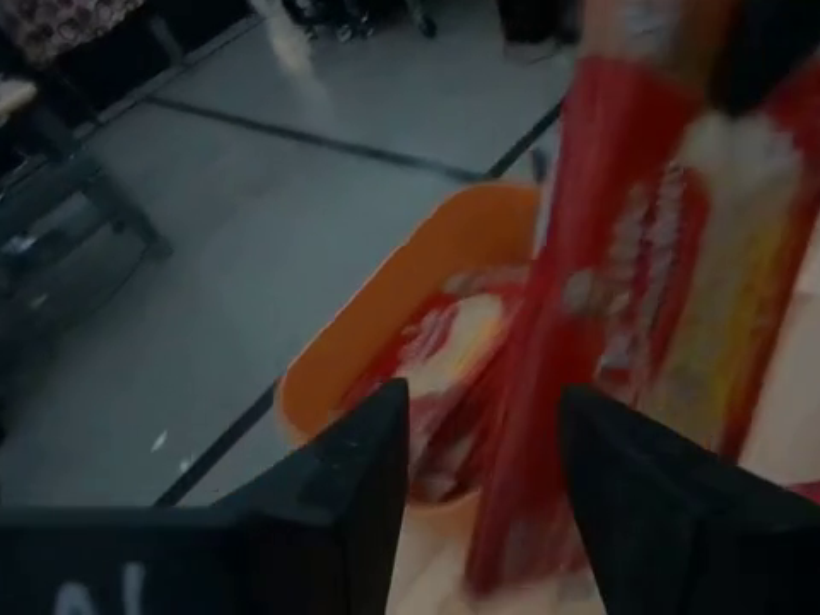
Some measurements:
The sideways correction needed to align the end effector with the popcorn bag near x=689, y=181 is 5.3 cm right.
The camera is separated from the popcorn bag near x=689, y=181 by 14.1 cm.
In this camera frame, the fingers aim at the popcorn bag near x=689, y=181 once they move up.
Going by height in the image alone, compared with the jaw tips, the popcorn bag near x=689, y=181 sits higher.
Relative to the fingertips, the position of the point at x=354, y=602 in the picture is lower.
